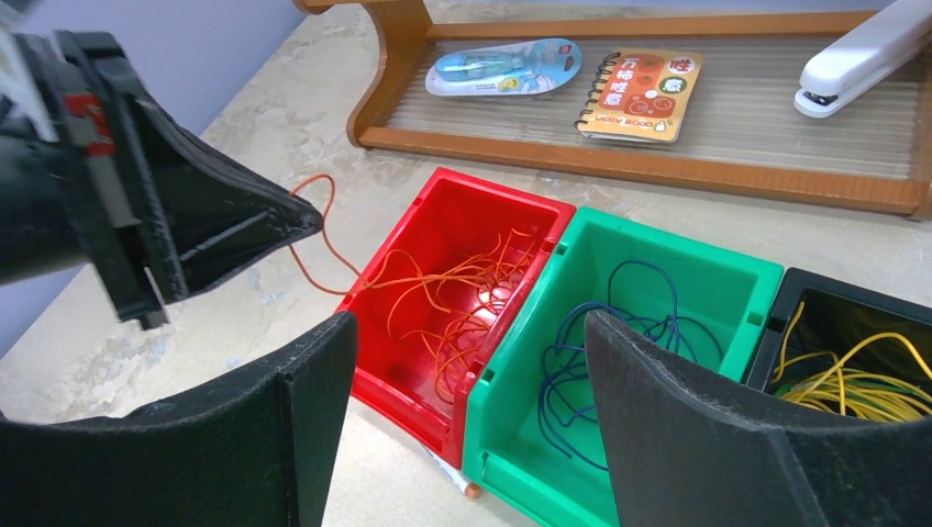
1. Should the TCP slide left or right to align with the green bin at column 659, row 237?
right
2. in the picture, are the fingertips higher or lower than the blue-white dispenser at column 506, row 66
lower
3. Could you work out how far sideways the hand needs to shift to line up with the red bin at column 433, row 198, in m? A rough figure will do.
left 0.03 meters
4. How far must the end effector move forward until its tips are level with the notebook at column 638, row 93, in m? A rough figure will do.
0.29 meters
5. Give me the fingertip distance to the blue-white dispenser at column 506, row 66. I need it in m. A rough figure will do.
0.41 meters
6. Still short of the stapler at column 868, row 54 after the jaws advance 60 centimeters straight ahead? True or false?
false
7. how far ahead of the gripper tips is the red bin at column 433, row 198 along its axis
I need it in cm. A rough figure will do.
19 centimeters
